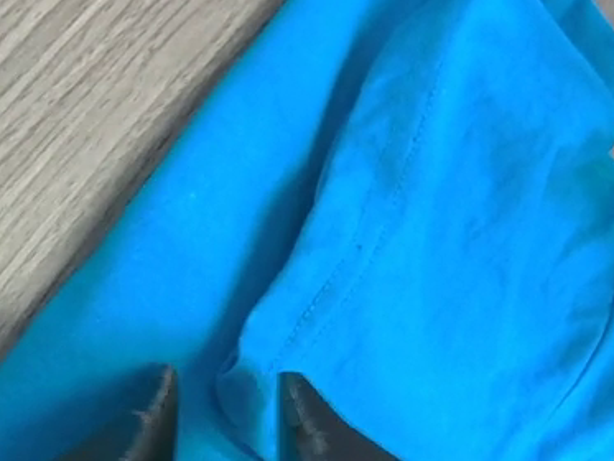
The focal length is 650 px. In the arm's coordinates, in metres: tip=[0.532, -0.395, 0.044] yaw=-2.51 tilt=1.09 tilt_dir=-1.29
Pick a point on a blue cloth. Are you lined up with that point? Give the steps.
Blue cloth: at (395, 214)
Going straight down, the gripper lands at: (215, 378)
Gap right in the image ≈ 0.052 m
Gap up in the image ≈ 0.045 m
Image right, in the arm's axes = (cos(yaw), sin(yaw)) = (cos(-2.51), sin(-2.51)) = (-0.807, -0.590)
Image up, in the arm's axes = (-sin(yaw), cos(yaw)) = (0.590, -0.807)
Move = gap right × image right + gap up × image up = 0.052 × (-0.807, -0.590) + 0.045 × (0.590, -0.807) = (-0.015, -0.067) m
Target = tip + move = (0.532, -0.395) + (-0.015, -0.067) = (0.517, -0.462) m
Distance to move = √((-0.015)² + (-0.067)²) = 0.069 m
Lined up (within 0.02 m)? 0.069 ≥ 0.02, so no
